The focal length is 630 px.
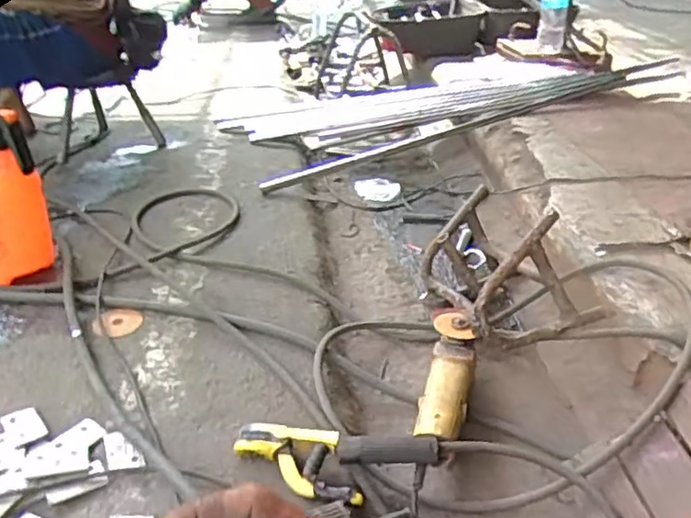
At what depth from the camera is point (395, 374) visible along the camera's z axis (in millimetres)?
1011

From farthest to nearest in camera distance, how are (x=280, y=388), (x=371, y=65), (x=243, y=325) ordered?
(x=371, y=65), (x=243, y=325), (x=280, y=388)

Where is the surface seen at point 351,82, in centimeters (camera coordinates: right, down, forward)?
(2.4, -65.5, 230.8)

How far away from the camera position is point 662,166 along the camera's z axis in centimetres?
138.3

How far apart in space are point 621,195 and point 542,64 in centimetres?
87.9

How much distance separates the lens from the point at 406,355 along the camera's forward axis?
3.474ft

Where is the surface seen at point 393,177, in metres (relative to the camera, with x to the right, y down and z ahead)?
(0.128, -0.218, 1.678)

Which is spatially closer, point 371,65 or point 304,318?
point 304,318

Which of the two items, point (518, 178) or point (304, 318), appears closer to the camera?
point (304, 318)

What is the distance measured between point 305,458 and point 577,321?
0.472 m

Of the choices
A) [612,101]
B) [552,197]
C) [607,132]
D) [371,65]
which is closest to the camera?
[552,197]

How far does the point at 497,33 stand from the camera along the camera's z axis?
2181mm

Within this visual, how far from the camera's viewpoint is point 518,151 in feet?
4.904

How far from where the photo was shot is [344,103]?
5.961ft

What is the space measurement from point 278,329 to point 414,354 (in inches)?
9.14

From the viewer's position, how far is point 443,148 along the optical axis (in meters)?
1.713

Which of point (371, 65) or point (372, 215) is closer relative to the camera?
point (372, 215)

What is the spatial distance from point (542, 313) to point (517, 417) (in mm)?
262

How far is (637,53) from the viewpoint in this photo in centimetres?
217.2

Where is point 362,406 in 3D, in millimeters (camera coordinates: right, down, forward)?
(24, 217, 935)

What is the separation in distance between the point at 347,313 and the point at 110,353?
394 millimetres

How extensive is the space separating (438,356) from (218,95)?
1.390 meters

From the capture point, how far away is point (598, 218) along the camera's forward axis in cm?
115.4
